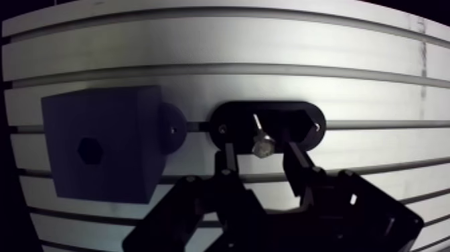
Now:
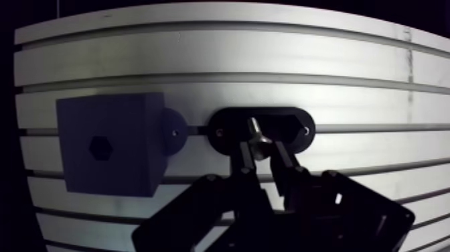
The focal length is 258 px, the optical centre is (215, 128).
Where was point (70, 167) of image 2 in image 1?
[59, 171]
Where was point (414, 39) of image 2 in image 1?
[428, 31]
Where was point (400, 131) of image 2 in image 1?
[412, 127]
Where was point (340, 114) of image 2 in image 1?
[351, 109]
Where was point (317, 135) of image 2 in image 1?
[327, 132]
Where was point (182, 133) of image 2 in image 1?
[181, 129]
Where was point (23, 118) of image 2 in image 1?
[13, 115]
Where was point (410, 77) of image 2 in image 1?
[424, 71]
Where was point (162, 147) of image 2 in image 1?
[159, 145]
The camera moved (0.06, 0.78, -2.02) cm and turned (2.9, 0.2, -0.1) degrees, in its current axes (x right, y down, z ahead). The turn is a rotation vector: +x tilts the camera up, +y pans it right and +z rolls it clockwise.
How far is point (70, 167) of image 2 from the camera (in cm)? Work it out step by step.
Match in image 1: (59, 171)
Lens distortion: too large to triangulate
Depth ≈ 17.6 cm
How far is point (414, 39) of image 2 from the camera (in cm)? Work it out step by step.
Match in image 1: (428, 31)
Lens distortion: too large to triangulate
Depth ≈ 23.0 cm
